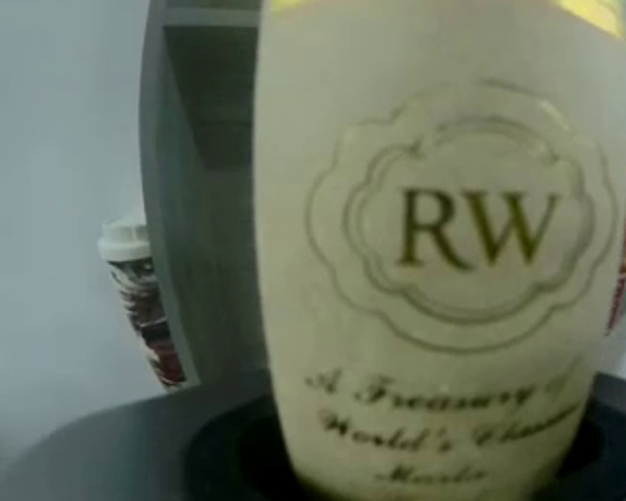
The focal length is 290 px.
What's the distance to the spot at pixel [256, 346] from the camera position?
395 mm
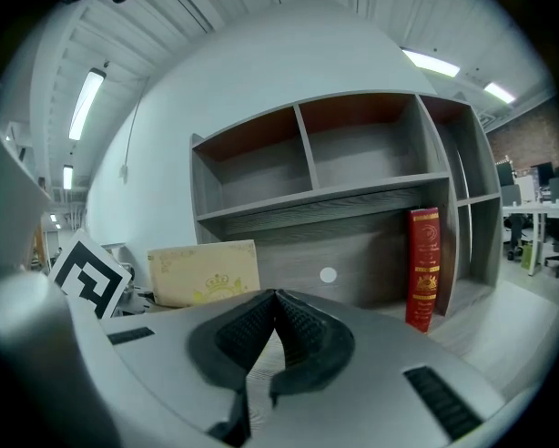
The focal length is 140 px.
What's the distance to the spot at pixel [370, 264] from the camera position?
343 mm
